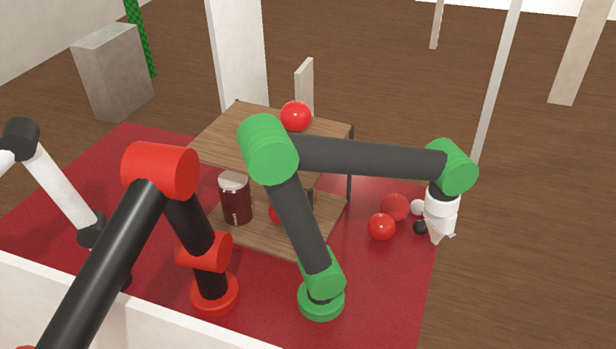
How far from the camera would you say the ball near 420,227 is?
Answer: 1.22 m
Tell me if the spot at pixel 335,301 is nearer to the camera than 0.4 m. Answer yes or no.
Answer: no
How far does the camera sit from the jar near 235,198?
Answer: 1.20 m
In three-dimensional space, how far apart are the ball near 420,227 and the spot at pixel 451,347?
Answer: 0.94 m
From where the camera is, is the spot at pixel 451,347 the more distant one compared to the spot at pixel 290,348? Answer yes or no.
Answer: yes
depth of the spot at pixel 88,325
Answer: 0.67 m
